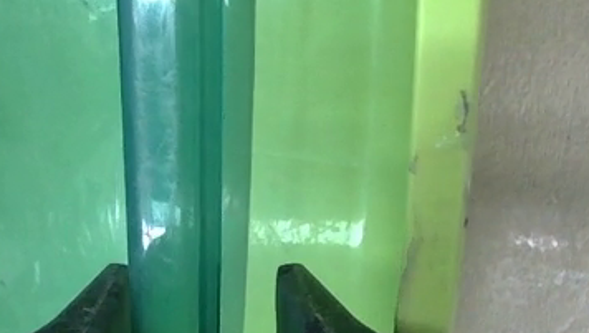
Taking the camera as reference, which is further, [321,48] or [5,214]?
[5,214]

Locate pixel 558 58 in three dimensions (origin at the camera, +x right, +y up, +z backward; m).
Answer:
(0.059, 0.024, -0.172)

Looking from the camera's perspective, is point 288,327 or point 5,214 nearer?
point 288,327

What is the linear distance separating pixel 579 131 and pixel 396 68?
0.045 meters

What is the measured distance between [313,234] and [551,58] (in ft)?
0.240

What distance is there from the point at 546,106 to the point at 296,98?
6.0 centimetres

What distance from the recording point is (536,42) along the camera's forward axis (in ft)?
0.566

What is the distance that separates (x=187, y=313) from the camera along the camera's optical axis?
11.7 centimetres

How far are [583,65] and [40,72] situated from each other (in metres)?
0.146

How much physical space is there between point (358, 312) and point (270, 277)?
0.086 ft

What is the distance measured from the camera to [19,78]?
0.701 feet

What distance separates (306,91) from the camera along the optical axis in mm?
187

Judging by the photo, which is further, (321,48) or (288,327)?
(321,48)

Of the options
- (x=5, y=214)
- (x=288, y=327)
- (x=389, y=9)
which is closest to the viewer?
(x=288, y=327)

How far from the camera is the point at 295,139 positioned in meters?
0.192

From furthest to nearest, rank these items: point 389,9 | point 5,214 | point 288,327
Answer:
1. point 5,214
2. point 389,9
3. point 288,327

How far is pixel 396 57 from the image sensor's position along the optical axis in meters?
0.183

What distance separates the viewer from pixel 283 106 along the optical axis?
18.9 centimetres

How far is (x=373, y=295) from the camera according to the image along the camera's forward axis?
0.199 m

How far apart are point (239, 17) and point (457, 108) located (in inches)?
2.91

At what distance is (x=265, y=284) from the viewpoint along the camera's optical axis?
20.4 cm

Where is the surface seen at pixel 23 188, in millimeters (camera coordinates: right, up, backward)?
(-88, -7, -225)

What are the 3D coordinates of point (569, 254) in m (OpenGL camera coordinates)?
(0.067, -0.022, -0.184)
